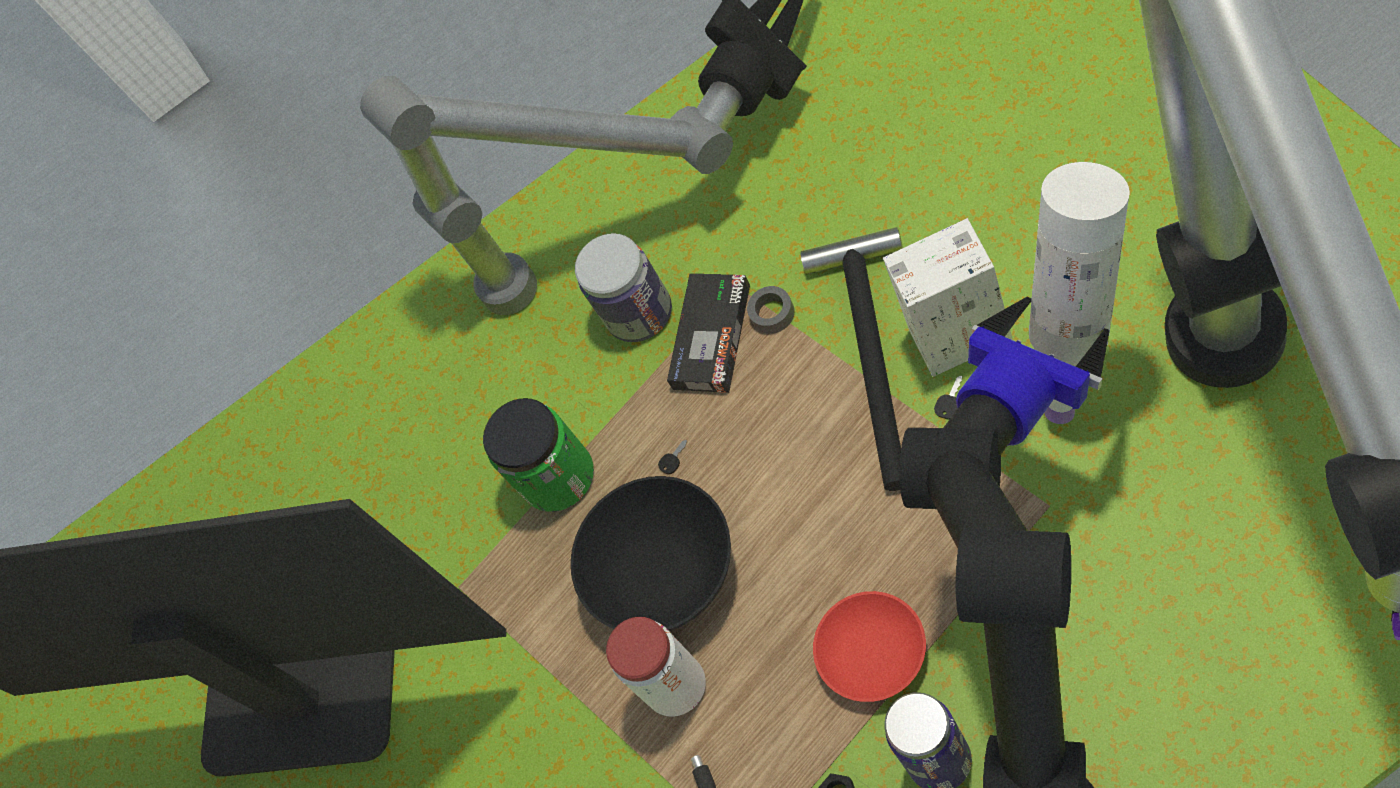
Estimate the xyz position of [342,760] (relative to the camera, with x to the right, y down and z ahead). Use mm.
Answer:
(-376, 386, 1797)

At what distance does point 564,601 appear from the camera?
5.954 feet

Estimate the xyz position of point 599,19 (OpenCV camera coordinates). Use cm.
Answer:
(-19.8, -73.9, 337.0)

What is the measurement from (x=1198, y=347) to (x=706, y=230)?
0.58m

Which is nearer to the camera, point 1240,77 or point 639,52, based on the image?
point 1240,77

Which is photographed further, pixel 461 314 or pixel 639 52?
pixel 639 52

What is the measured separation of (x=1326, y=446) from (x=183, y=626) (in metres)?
1.11

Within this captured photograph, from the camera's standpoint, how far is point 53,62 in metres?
3.75

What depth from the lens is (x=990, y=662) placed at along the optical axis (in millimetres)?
1338

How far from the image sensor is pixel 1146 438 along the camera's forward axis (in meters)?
1.72

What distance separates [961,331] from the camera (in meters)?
1.75

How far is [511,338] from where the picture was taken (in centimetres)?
198.1

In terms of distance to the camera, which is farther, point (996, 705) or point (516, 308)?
point (516, 308)

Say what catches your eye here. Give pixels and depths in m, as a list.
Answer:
- key [671,460]: 1.849 m
- box [709,332]: 1.880 m

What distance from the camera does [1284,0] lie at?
2958 millimetres

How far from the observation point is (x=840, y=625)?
170.8 cm

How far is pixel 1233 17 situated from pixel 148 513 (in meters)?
1.37

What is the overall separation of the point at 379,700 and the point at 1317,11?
204.2 cm
